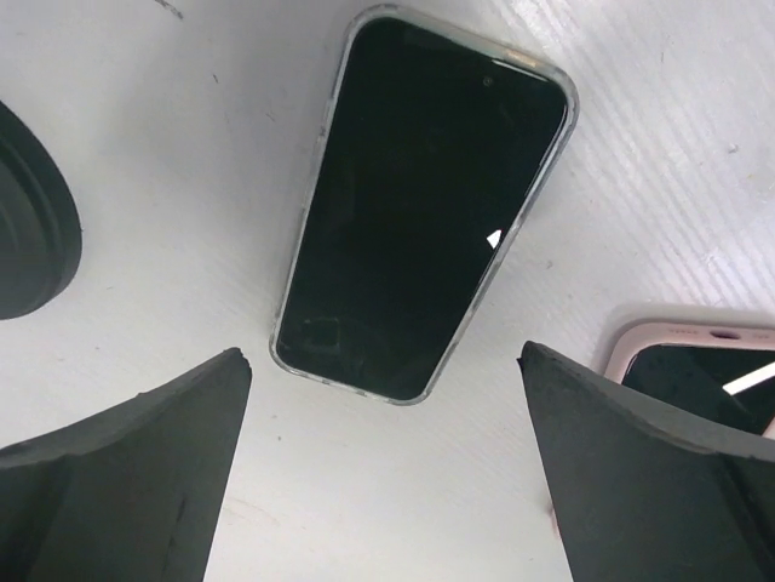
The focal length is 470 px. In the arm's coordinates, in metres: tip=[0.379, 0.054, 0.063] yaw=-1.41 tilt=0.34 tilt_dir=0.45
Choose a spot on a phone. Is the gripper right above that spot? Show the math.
Phone: pixel (448, 127)
Where the gripper would land: (396, 287)
Error right in the picture ≈ 0.017 m
Error up in the picture ≈ 0.061 m
Picture right, in the arm's axes = (cos(yaw), sin(yaw)) = (cos(-1.41), sin(-1.41)) = (0.160, -0.987)
Picture up, in the arm's axes = (-sin(yaw), cos(yaw)) = (0.987, 0.160)
Move = error right × picture right + error up × picture up = 0.017 × (0.160, -0.987) + 0.061 × (0.987, 0.160) = (0.063, -0.007) m
New position = tip + move = (0.379, 0.054) + (0.063, -0.007) = (0.442, 0.047) m
Length of the move = √(0.063² + (-0.007)²) = 0.063 m
Lined up (within 0.02 m)? 0.063 ≥ 0.02, so no
